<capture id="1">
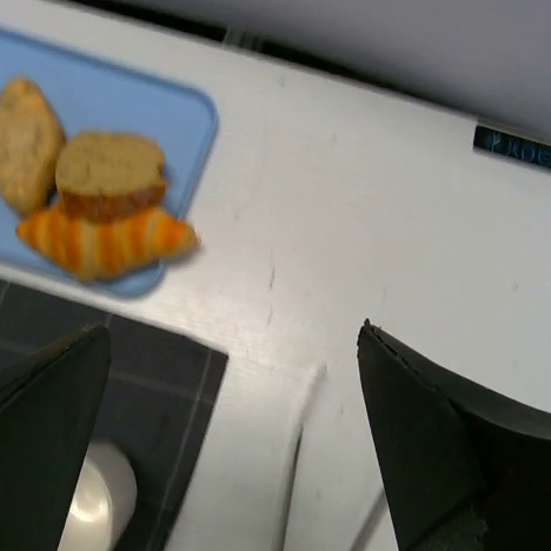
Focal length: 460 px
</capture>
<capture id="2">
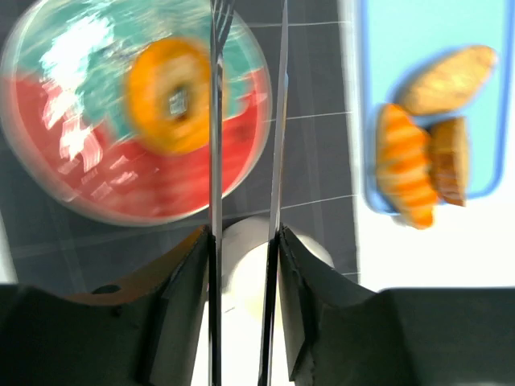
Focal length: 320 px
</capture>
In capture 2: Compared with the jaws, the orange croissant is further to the right in the image.
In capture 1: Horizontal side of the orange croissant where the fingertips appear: right
